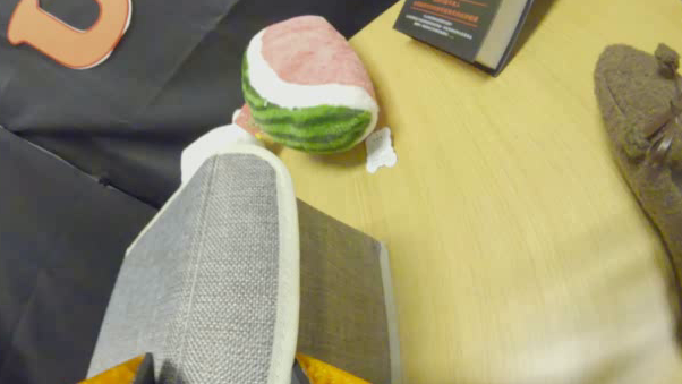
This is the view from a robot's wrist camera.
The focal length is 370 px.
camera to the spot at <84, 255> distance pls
It's about 778 mm away.
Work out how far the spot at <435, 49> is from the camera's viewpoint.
442 mm from the camera.
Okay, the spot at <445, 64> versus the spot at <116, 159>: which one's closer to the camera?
The spot at <445, 64>, I think.
